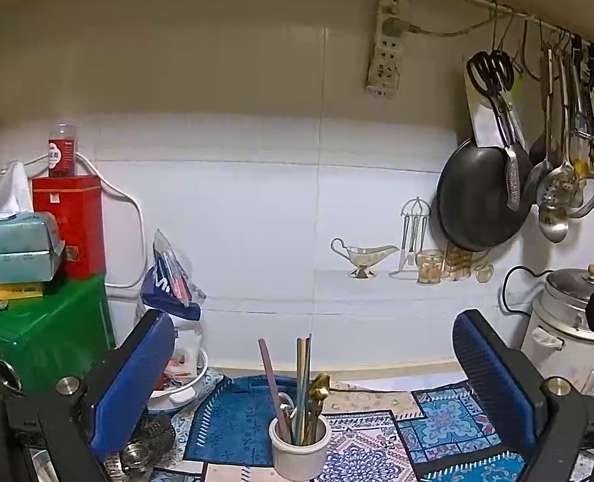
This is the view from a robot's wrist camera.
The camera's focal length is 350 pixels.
Seen from the camera, the point at x=364, y=360 lies at a depth of 0.725 m.
The distance between the lens and the point at x=331, y=387 is 0.689 m.
Of the point at x=53, y=131 and the point at x=413, y=288, the camera is farther from the point at x=413, y=288.
The point at x=237, y=193 is at a depth of 0.625 m.
